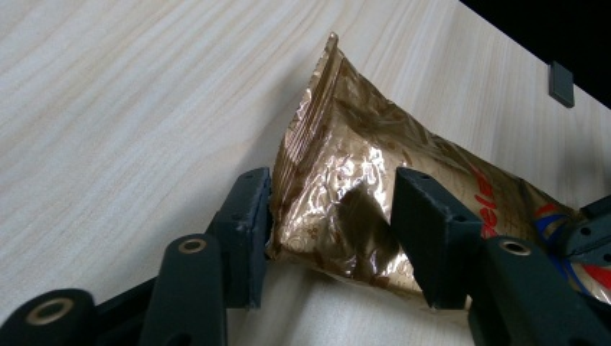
depth of the surface at 88,283: 9.1 cm.
Euclidean the surface at 254,263–the surface at 12,107: 10.2 cm.
range to the surface at 71,186: 10.0 cm.
